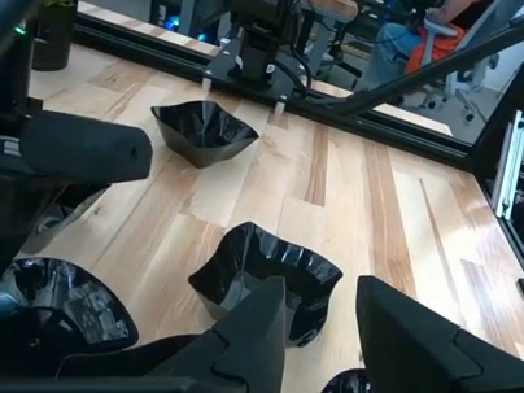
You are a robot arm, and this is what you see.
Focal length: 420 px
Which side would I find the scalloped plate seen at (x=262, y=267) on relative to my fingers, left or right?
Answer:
I'd say left.
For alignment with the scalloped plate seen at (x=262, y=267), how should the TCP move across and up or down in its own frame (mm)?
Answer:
The gripper should go 28 millimeters to the left and 83 millimeters down.
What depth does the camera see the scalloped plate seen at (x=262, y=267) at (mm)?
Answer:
I'd say 318 millimeters.
